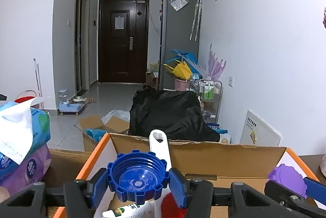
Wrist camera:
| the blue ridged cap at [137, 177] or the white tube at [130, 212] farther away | The white tube |
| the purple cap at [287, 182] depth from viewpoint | 5.3 inches |
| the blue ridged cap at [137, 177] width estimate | 1.9 inches |
